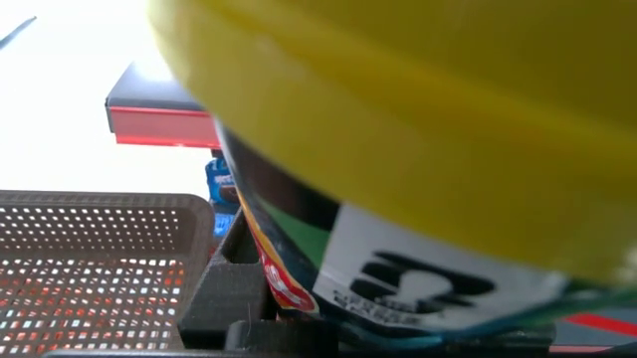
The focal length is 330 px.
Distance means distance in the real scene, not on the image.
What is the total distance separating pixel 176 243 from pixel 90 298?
0.312 feet

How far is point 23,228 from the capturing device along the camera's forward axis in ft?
1.034

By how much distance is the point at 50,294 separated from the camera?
31.6cm

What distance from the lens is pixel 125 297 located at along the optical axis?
1.056 ft

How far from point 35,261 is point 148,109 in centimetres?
19.5

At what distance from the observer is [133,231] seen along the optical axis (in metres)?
0.327

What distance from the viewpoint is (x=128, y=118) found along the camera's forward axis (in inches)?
12.86

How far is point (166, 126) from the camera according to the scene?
0.332m

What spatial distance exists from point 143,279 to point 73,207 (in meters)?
0.097

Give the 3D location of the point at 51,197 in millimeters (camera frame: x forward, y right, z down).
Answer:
(310, -253, 14)

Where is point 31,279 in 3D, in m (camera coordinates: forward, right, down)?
(0.321, -0.281, 0.096)

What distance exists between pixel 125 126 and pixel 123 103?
0.075 feet

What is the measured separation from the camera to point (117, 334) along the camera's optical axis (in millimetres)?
307

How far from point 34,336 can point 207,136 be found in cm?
24.2

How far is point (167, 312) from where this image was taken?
320 mm

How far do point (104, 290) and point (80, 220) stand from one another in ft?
0.243

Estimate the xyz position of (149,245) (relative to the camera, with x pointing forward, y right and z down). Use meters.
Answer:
(0.337, -0.172, 0.064)

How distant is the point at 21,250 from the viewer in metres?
0.328
